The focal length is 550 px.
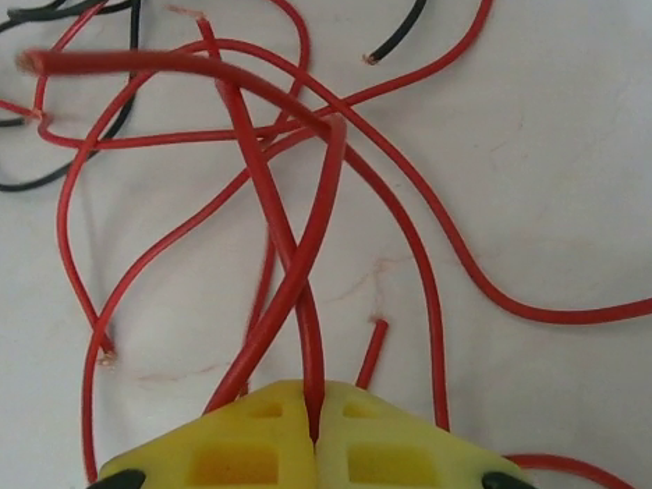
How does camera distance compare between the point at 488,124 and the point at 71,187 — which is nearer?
the point at 488,124

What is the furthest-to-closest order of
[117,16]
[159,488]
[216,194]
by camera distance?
1. [117,16]
2. [216,194]
3. [159,488]

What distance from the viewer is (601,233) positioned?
0.140 m

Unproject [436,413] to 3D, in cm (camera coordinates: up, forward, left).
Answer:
(-4.1, 13.8, -2.7)

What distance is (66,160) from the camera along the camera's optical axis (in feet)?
0.682

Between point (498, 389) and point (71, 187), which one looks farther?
point (71, 187)

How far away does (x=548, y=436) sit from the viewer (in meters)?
0.130

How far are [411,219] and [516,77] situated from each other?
53mm

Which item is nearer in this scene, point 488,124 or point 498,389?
point 498,389

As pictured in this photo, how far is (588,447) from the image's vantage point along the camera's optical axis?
127mm

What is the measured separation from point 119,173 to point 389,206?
10.4 centimetres

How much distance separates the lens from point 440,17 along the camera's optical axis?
17.4cm

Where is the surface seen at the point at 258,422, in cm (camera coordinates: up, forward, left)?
(-2.5, 7.8, 1.0)

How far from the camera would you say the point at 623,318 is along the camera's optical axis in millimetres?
131

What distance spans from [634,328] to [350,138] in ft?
0.302

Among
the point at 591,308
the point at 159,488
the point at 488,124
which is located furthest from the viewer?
the point at 488,124

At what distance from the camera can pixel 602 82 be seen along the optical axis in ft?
0.495

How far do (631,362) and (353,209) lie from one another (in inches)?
3.16

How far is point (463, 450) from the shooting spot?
7.1 cm

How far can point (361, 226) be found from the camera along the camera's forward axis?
16.1cm

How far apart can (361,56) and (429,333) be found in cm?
9.3

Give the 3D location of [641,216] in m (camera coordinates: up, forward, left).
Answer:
(0.007, 0.138, -0.079)

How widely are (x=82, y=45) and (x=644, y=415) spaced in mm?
237
